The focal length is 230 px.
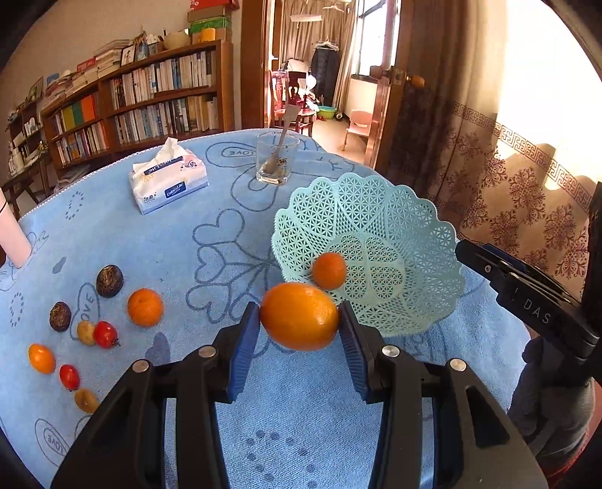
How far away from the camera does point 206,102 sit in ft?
3.226

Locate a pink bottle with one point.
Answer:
(11, 233)

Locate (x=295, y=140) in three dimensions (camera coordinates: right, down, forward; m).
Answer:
(-0.006, -0.187, 0.371)

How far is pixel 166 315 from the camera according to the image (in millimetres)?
206

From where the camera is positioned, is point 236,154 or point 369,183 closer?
point 369,183

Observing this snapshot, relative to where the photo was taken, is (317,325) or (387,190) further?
(387,190)

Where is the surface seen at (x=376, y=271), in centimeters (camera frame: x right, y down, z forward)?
(9.2, 2.7, 26.1)

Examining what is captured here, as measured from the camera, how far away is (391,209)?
29.8cm

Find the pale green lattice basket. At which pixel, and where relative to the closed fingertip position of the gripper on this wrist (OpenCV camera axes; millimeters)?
(376, 187), offset (107, -118, 168)

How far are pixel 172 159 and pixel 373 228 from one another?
336mm

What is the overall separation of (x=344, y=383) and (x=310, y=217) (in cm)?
19.4

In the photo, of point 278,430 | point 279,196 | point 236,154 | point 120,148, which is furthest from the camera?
point 120,148

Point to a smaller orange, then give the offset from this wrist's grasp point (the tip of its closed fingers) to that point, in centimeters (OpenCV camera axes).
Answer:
[329, 270], offset (3.0, -1.3, 9.6)

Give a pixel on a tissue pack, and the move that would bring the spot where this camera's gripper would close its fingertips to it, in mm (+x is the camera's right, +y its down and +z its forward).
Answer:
[167,184], offset (-203, -133, 178)

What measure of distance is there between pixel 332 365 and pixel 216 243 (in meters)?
0.195

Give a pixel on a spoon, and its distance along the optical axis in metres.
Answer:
(272, 161), 0.355 metres

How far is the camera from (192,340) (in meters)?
0.193

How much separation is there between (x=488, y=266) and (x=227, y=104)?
4.232 ft

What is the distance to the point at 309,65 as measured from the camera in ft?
11.835

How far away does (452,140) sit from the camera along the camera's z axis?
25.59 inches

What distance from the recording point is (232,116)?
1.165m

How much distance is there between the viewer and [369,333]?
0.298 feet
